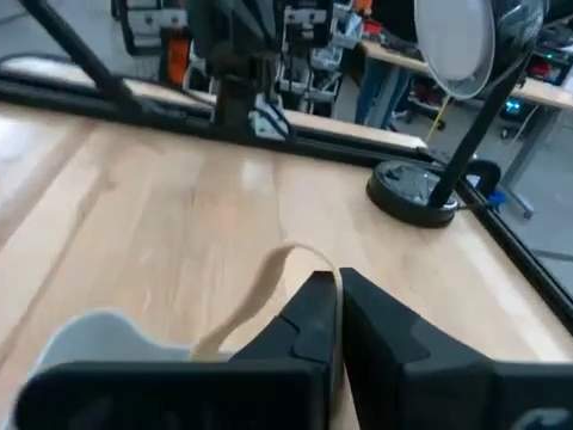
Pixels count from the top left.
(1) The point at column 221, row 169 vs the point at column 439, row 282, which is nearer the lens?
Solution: The point at column 439, row 282.
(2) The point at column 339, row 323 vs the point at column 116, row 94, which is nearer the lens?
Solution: The point at column 339, row 323.
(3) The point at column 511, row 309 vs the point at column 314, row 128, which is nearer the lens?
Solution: The point at column 511, row 309.
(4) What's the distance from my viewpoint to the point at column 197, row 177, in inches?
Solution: ~17.9 inches.
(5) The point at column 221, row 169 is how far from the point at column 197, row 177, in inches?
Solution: ~1.5 inches.
